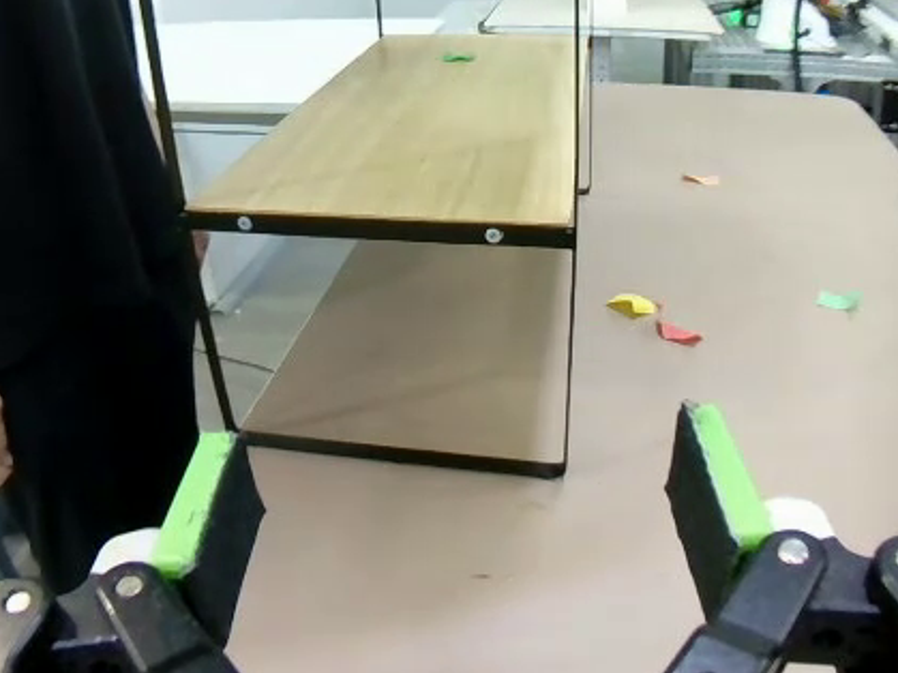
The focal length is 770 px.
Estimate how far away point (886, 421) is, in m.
0.43
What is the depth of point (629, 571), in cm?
35.4
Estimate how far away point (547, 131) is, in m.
0.46
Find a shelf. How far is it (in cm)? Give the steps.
Location: (423, 125)
Edges: (270, 129), (576, 143)
Size in pixels = sqrt((576 - 270)**2 + (143 - 129)**2) = 306 px
Real size ~ 19.2 cm
Depth = focal length * real size / size in pixels = 770 * 19.2 / 306 = 48.3 cm
